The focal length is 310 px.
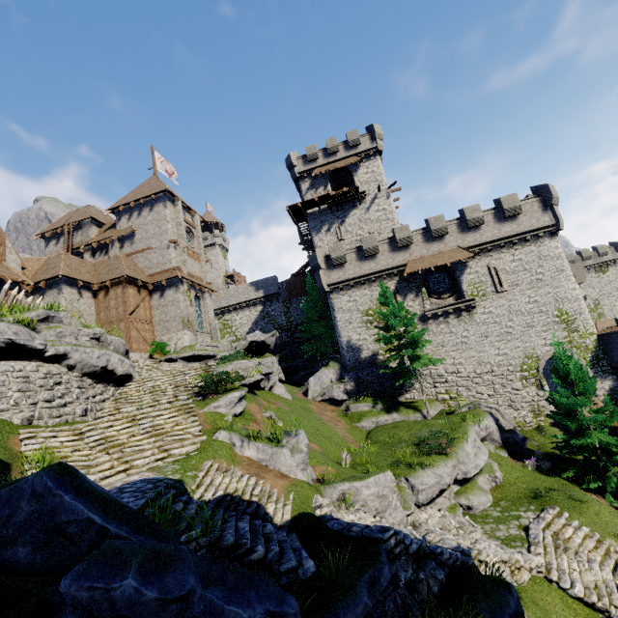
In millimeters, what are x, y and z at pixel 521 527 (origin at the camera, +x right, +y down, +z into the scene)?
(8888, 9130, 12898)

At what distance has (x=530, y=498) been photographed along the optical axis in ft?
47.6

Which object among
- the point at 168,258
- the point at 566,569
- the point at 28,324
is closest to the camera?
the point at 566,569

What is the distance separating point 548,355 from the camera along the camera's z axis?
24156 mm

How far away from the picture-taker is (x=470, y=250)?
26500mm

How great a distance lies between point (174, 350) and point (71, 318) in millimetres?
11473

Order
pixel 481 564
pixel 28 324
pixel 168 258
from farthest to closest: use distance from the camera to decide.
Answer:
1. pixel 168 258
2. pixel 28 324
3. pixel 481 564

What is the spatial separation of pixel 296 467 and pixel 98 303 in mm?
23694

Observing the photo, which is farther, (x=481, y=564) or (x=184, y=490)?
(x=481, y=564)

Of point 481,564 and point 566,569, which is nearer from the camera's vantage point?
point 481,564

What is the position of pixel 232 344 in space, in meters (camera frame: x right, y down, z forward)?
(-10.96, 5.03, 44.12)

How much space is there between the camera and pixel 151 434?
11547 millimetres

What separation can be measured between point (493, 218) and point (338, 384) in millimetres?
19450

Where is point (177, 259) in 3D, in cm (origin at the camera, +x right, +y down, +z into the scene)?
(-1268, -479, 2973)

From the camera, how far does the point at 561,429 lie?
74.7ft

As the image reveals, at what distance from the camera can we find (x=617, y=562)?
37.2ft

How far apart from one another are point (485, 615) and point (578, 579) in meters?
5.97

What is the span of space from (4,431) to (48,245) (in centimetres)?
3066

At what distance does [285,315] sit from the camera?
43.2 metres

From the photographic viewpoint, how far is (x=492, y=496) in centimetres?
1524

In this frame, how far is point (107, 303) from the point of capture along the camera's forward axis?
85.6 ft

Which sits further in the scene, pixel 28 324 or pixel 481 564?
pixel 28 324

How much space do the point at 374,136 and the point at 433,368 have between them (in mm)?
26854
